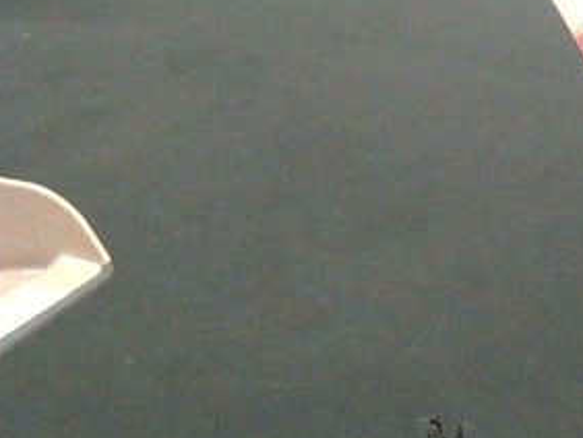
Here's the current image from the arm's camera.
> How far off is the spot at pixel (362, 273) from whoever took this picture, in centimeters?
53.0cm
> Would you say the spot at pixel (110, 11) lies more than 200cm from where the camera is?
no
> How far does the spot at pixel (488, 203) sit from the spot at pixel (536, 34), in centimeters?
44.0cm
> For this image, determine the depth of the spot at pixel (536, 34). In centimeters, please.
97.2cm
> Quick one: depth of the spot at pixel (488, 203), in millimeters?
613mm
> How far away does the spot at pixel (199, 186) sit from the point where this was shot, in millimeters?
654mm
